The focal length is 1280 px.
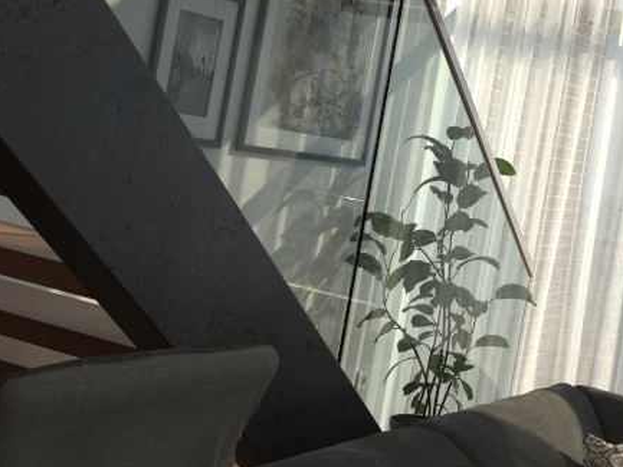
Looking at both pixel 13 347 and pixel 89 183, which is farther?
pixel 13 347

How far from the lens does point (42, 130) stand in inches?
72.2

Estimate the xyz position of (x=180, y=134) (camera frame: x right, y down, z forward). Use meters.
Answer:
(-0.21, -0.16, 2.09)

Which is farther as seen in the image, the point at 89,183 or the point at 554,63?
the point at 554,63

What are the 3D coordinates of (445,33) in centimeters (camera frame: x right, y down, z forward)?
(31, -46, 290)

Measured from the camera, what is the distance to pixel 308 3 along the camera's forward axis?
2414mm

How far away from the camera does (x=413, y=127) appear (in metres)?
2.87

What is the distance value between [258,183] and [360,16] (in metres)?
0.44

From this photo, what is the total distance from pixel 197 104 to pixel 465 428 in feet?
3.48

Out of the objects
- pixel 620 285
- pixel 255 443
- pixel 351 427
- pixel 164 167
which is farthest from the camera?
pixel 620 285

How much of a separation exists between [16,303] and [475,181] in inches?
44.8

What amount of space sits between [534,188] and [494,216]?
6.43 ft

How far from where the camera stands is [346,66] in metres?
2.57

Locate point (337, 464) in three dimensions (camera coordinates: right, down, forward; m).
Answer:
(0.05, 0.42, 2.37)

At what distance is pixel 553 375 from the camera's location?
5146 mm

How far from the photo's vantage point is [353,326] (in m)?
2.81

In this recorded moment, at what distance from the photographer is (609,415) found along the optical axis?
3.43 meters

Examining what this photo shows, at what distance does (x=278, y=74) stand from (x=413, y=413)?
1118 millimetres

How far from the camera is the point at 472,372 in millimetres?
3426

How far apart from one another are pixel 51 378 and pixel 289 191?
0.86 meters

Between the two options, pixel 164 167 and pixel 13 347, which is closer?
pixel 164 167

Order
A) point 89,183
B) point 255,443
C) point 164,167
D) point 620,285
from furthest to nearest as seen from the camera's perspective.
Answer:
point 620,285
point 255,443
point 164,167
point 89,183

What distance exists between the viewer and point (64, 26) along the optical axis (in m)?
1.83
